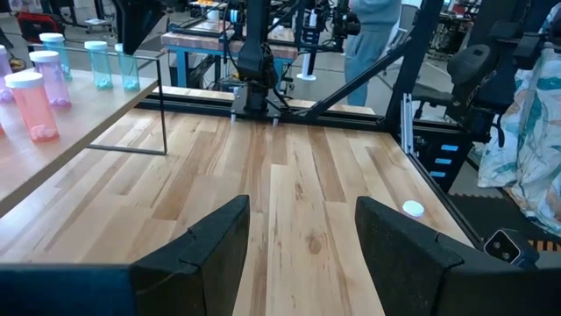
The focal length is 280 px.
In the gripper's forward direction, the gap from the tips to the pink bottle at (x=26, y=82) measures 0.166 metres.
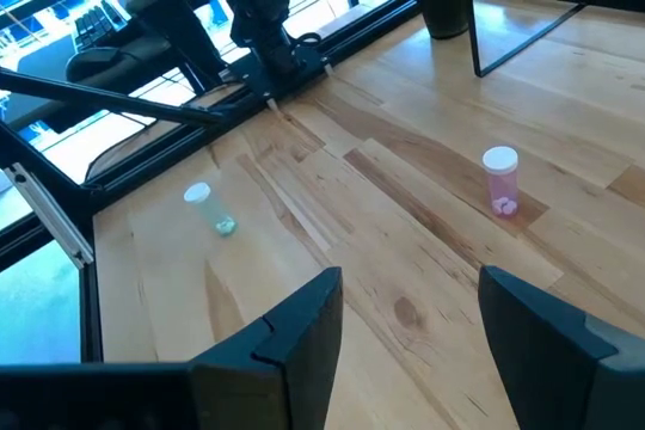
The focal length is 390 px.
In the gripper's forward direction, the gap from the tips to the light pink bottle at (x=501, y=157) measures 0.205 metres.
